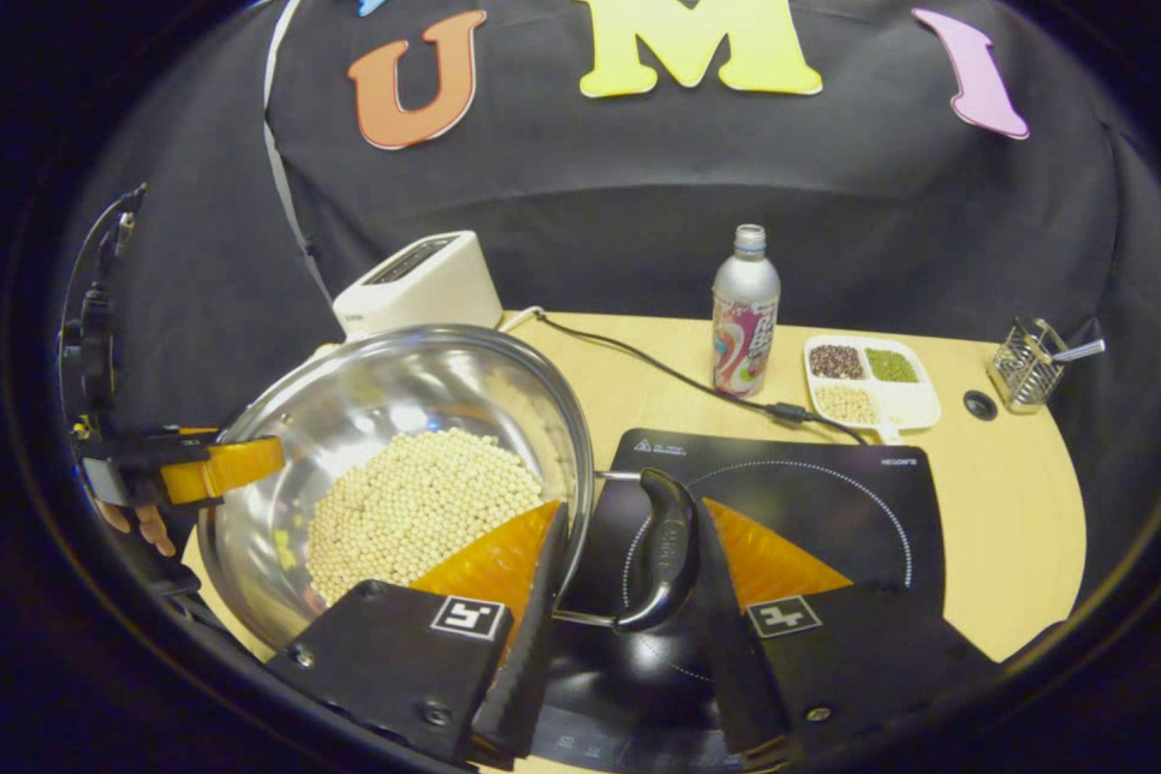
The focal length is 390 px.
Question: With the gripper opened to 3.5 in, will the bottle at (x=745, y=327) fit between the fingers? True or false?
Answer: True

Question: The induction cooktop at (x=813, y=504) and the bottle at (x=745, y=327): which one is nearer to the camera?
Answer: The induction cooktop

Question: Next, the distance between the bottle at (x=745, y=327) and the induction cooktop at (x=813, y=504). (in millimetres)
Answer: 192 mm

